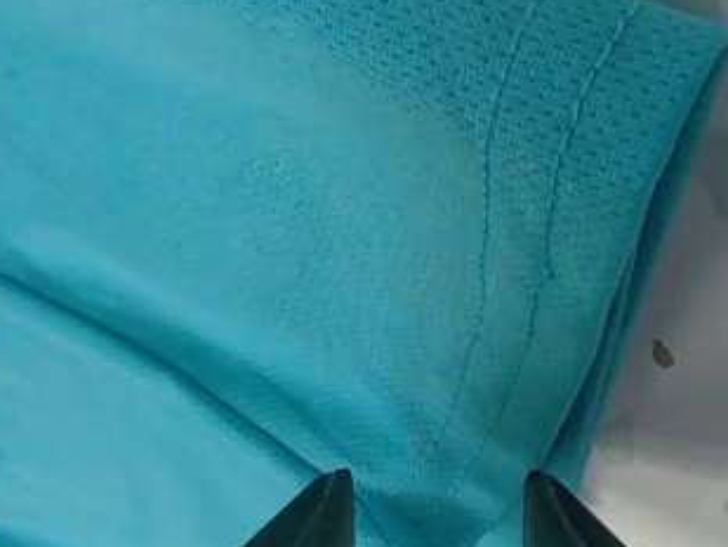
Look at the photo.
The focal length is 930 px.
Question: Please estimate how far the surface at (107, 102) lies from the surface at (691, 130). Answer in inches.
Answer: 3.6

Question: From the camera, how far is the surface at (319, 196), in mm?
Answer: 139

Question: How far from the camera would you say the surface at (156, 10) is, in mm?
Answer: 127

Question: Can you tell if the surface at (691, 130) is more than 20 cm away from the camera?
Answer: no

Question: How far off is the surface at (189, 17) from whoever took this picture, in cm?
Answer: 12.4

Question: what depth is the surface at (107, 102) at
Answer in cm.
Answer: 15.2

